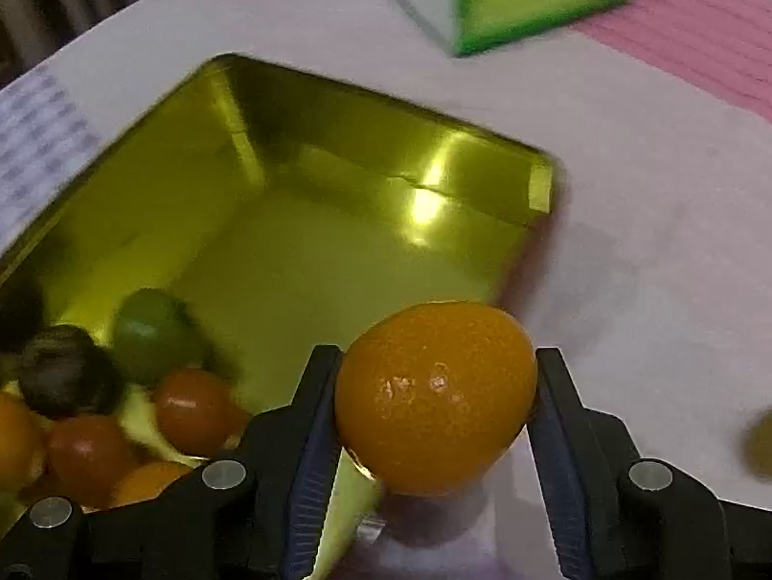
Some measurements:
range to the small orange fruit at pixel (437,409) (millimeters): 93
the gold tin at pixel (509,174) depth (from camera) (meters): 0.217
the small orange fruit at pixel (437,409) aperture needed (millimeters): 36
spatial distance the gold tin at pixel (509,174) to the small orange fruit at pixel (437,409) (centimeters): 13.5
